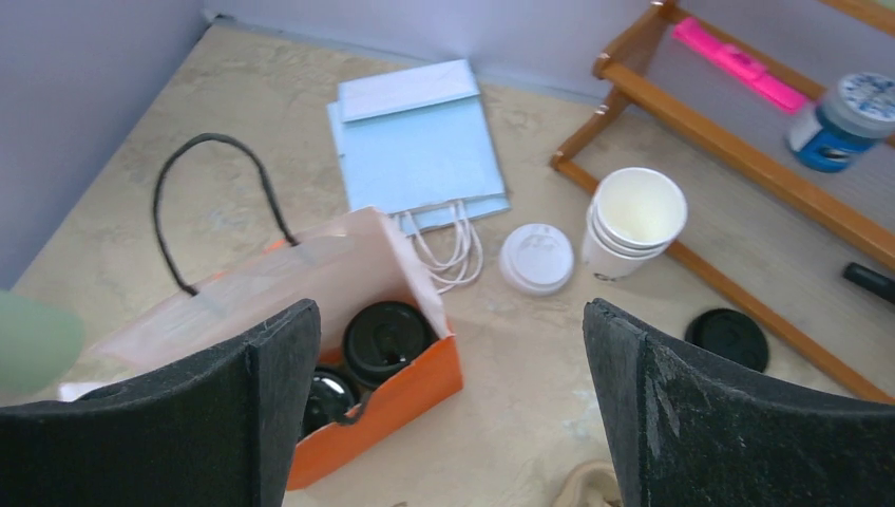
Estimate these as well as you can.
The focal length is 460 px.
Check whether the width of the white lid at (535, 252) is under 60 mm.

Nope.

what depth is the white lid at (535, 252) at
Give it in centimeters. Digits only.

55.9

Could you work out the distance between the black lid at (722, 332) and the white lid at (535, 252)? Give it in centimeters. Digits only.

22.7

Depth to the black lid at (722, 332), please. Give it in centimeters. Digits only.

51.3

